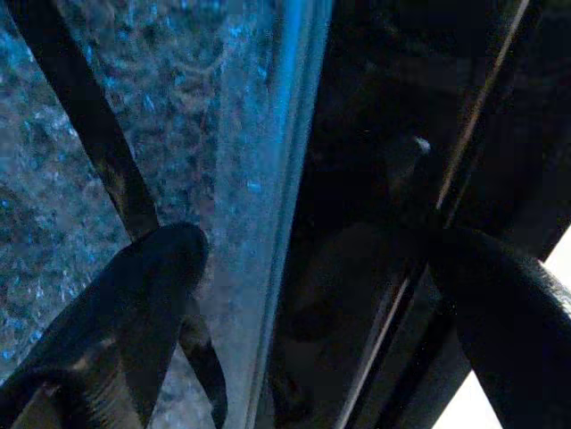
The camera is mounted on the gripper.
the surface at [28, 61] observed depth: 3.0 in.
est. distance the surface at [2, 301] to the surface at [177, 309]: 2.7 in.
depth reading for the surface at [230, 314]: 5.1 in.
